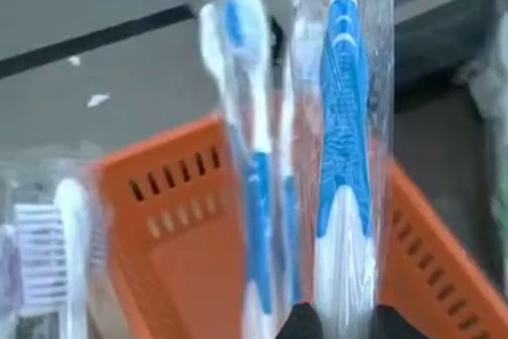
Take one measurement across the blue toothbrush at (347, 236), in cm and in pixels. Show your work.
Physical span ≈ 1.2 cm
Endpoints: (316, 236), (372, 236)
Span in pixels = 372 - 316 = 56 px
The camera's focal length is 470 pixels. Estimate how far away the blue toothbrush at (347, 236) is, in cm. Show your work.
Distance = focal length * physical span / span in pixels = 470 * 1.2 / 56 = 10.1 cm
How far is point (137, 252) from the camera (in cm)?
21.1
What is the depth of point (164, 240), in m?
0.221
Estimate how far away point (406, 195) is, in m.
0.182
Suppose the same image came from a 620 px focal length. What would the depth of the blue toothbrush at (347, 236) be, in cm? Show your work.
Distance = focal length * physical span / span in pixels = 620 * 1.2 / 56 = 13.3 cm
